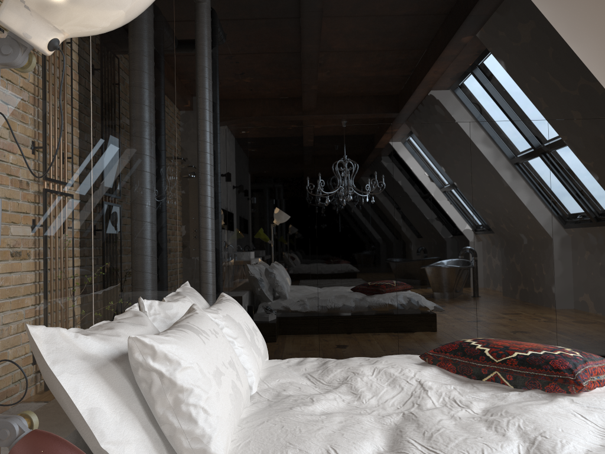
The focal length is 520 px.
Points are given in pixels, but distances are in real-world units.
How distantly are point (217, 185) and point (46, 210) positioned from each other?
271cm

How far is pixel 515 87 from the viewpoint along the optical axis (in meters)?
4.45

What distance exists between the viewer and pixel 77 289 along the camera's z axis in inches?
77.0

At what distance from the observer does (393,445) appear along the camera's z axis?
1.57 metres

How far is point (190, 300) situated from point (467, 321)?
2776 mm

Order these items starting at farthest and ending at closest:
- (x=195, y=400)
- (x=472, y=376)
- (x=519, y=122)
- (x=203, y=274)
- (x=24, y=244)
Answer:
(x=519, y=122)
(x=203, y=274)
(x=472, y=376)
(x=24, y=244)
(x=195, y=400)

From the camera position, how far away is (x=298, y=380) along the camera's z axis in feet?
7.51

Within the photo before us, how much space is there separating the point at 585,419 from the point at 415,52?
345 centimetres

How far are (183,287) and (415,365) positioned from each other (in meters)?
1.25

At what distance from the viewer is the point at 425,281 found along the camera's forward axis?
4393 mm

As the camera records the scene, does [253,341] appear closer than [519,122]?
Yes

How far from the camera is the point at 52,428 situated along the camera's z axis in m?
1.47

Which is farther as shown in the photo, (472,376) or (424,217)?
(424,217)

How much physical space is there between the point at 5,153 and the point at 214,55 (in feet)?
10.6

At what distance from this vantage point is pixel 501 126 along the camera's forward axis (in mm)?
4433

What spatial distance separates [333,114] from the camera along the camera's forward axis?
4446mm

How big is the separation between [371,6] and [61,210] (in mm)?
3510

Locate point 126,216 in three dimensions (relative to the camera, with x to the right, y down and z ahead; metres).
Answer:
(-0.84, -0.05, 2.52)

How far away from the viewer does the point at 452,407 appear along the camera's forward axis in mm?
1958

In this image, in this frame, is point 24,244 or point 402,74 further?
point 402,74

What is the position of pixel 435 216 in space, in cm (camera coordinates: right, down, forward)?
(112, -9, 441)

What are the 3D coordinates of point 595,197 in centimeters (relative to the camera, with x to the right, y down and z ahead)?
(247, -25, 441)

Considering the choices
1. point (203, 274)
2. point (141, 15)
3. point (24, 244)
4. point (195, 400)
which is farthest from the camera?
point (203, 274)
